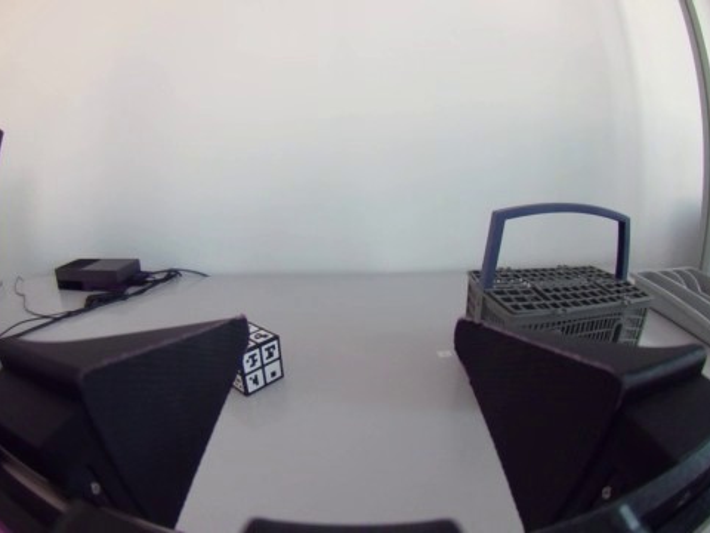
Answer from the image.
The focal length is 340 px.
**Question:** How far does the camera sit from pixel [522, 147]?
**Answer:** About 0.749 metres from the camera.

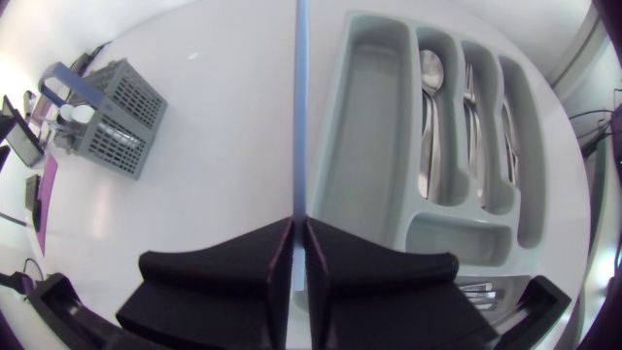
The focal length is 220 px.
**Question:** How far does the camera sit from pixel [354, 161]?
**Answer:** About 0.229 metres from the camera.

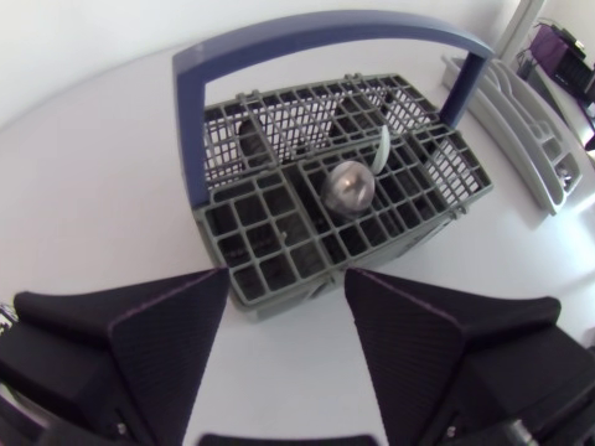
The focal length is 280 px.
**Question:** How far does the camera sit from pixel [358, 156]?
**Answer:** About 0.182 metres from the camera.

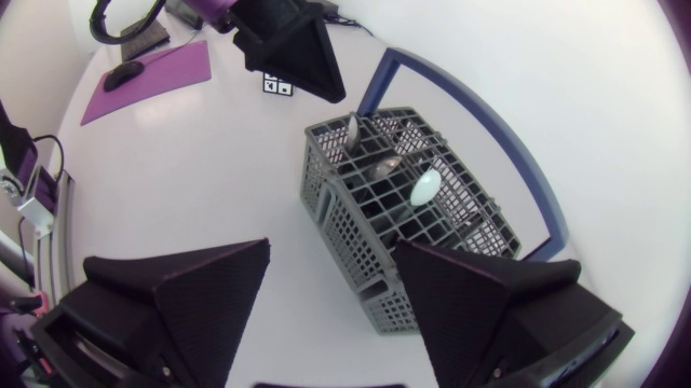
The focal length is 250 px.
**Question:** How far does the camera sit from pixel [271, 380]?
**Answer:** About 0.187 metres from the camera.

